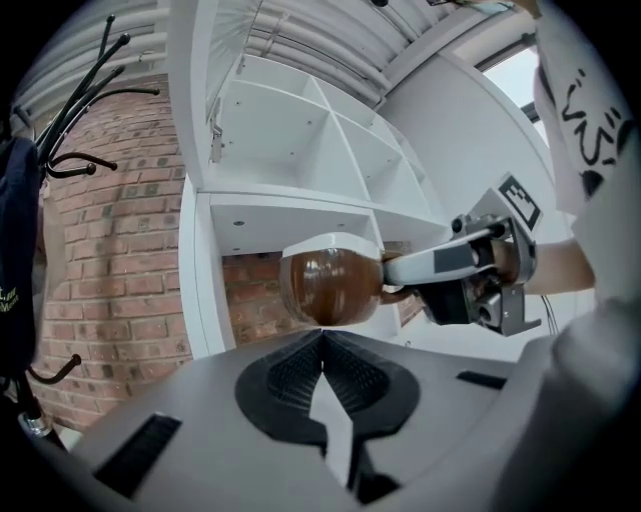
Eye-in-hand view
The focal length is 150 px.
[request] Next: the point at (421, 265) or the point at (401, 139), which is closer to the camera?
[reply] the point at (421, 265)
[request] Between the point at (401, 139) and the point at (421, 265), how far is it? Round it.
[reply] approximately 106 cm
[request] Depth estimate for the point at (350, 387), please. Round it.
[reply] approximately 7 cm
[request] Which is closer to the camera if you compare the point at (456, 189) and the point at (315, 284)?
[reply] the point at (315, 284)
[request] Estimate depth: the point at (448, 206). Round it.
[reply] approximately 66 cm
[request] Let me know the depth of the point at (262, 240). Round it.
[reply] approximately 29 cm
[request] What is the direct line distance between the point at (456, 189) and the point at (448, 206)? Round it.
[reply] approximately 11 cm
